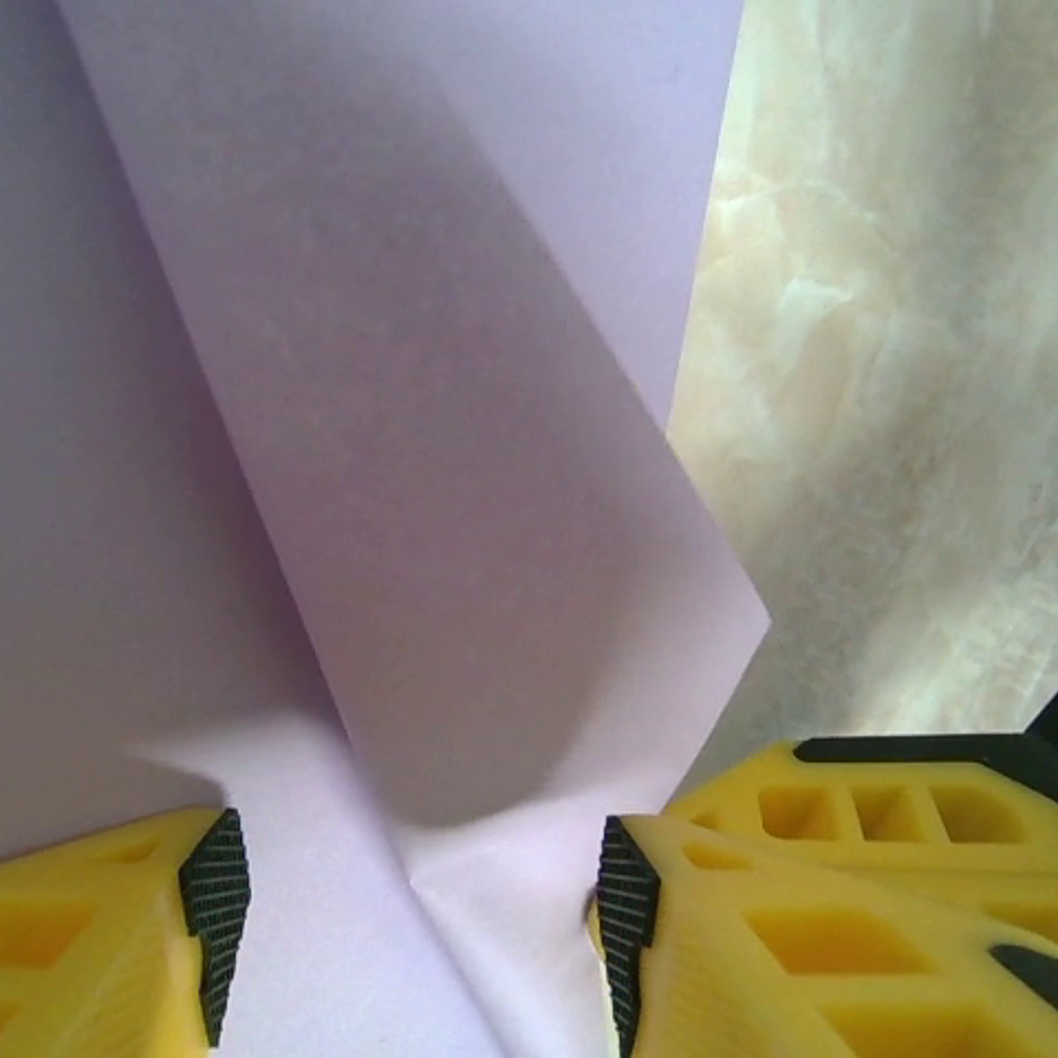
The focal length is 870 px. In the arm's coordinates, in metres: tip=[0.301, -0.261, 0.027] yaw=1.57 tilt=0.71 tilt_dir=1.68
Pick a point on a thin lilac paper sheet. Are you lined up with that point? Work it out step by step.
Thin lilac paper sheet: pixel (424, 210)
Going straight down, the gripper lands at: (346, 791)
Error right in the picture ≈ 0.010 m
Error up in the picture ≈ 0.065 m
Picture right, in the arm's axes = (cos(yaw), sin(yaw)) = (cos(1.57), sin(1.57)) = (0.001, 1.000)
Picture up, in the arm's axes = (-sin(yaw), cos(yaw)) = (-1.000, 0.001)
Move = error right × picture right + error up × picture up = 0.010 × (0.001, 1.000) + 0.065 × (-1.000, 0.001) = (-0.065, 0.010) m
Goal = tip + move = (0.301, -0.261) + (-0.065, 0.010) = (0.236, -0.251) m
Distance to move = √((-0.065)² + 0.010²) = 0.066 m
Lined up (within 0.02 m)? 0.066 ≥ 0.02, so no
